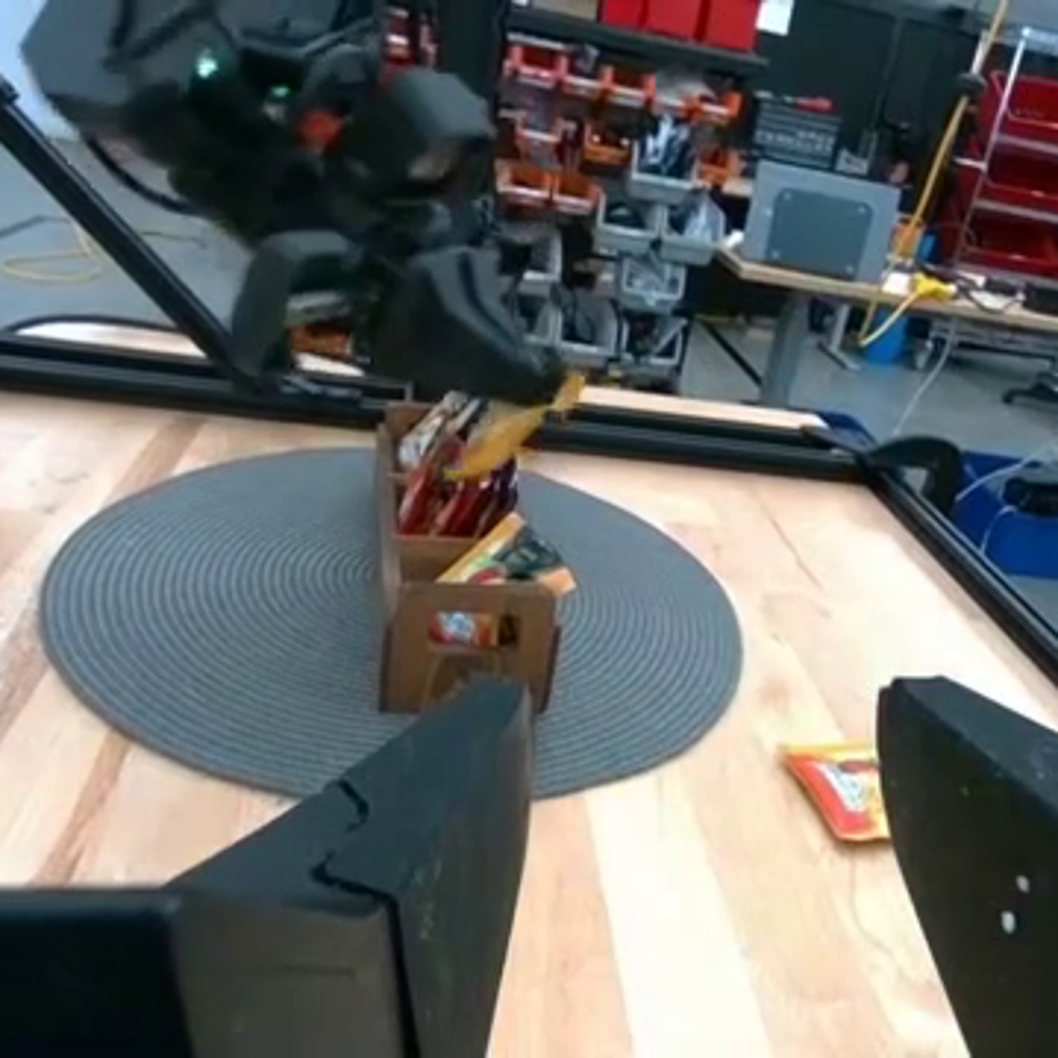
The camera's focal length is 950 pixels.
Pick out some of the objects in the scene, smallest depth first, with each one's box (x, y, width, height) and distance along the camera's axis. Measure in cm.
1. cardboard box: [373, 403, 188, 311], 43.9 cm
2. orange snack packet: [782, 744, 108, 99], 43.9 cm
3. round gray mat: [41, 450, 700, 346], 46.8 cm

